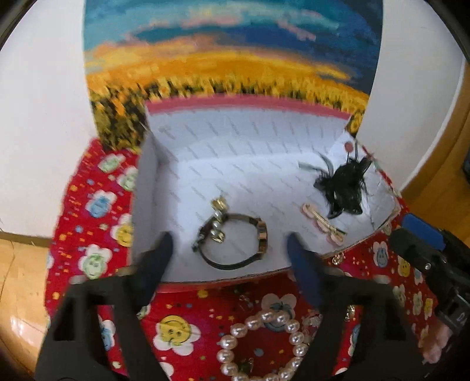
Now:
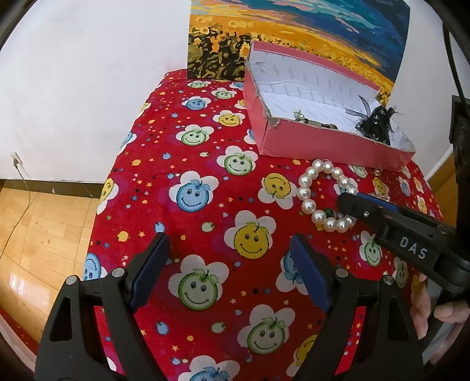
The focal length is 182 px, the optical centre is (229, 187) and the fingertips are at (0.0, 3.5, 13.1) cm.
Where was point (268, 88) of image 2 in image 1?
[187, 153]
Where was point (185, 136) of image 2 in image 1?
[86, 265]
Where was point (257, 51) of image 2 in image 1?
[156, 116]
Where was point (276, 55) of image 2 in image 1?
[184, 113]
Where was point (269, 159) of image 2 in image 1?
[166, 297]
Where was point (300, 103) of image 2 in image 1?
[233, 167]
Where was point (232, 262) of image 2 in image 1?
out of view
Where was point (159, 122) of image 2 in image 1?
[67, 243]
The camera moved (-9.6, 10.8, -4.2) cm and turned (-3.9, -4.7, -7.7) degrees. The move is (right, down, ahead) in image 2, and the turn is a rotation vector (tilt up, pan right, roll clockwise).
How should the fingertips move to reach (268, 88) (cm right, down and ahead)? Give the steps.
Same point in image 1: (187, 153)
Lens distortion: too large to triangulate
Depth ≈ 27.7 cm
Right of the camera ≈ 6.9 cm
Down from the camera ≈ -17.4 cm
From the fingertips = (right, down, depth) − fingertips = (6.9, -17.4, 27.7) − (0.0, 3.5, 13.1) = (6.9, -20.9, 14.6) cm
Between the fingers? no
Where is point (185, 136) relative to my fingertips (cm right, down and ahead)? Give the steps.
Same point in image 1: (86, 265)
Lens distortion: too large to triangulate
Depth ≈ 19.0 cm
Right of the camera ≈ -4.8 cm
Down from the camera ≈ -5.6 cm
From the fingertips = (right, down, depth) − fingertips = (-4.8, -5.6, 19.0) − (0.0, 3.5, 13.1) = (-4.8, -9.1, 5.9) cm
Between the fingers? no
